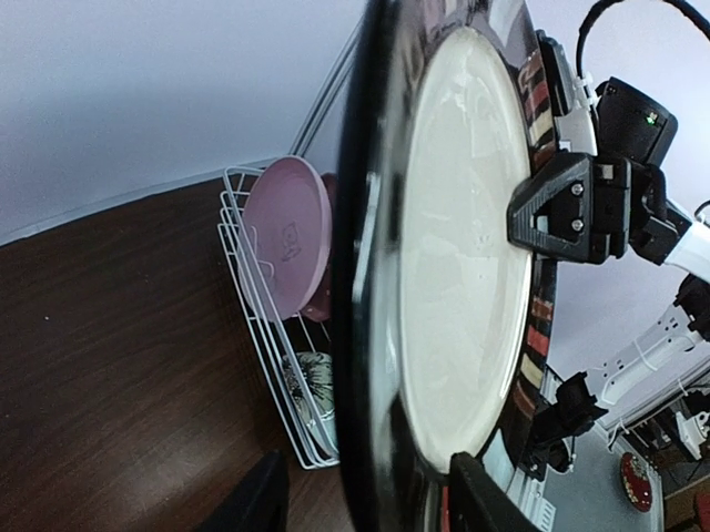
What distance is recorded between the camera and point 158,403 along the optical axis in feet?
1.090

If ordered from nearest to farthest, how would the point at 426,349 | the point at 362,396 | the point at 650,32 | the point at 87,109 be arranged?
1. the point at 362,396
2. the point at 426,349
3. the point at 87,109
4. the point at 650,32

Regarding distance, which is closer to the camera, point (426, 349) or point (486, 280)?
point (426, 349)

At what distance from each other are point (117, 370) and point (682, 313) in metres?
0.712

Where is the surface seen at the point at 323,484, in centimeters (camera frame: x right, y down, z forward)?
(-4.5, 22.8, 36.5)

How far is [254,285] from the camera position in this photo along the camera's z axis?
17.74 inches

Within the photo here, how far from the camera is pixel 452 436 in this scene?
123mm

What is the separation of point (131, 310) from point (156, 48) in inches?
13.35

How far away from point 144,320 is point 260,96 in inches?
17.84

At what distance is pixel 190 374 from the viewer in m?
0.375

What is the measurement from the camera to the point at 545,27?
0.513 metres

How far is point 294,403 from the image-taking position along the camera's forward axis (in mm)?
321

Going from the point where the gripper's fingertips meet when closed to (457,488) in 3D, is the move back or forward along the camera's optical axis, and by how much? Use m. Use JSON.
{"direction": "back", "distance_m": 0.019}

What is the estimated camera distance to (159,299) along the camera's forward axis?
16.34 inches

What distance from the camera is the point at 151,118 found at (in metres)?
0.449

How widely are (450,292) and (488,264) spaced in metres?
0.040

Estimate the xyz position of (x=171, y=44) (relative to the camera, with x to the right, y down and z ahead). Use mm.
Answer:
(-258, -311, 387)

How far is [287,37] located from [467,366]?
25.01 inches

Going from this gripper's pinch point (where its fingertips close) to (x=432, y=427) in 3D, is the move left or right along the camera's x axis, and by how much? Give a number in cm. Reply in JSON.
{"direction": "right", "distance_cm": 2.0}

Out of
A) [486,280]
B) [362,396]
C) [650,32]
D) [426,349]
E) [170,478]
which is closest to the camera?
[362,396]

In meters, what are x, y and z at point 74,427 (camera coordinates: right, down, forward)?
(-0.278, 0.144, 0.264)

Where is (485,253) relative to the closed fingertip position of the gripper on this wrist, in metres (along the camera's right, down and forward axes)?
(0.048, -0.063, 0.052)

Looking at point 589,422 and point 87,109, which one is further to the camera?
point 589,422

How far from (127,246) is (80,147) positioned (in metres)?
0.153

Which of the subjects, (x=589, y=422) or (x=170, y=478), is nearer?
(x=170, y=478)

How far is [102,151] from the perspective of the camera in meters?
0.413

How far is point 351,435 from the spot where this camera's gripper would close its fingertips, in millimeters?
44
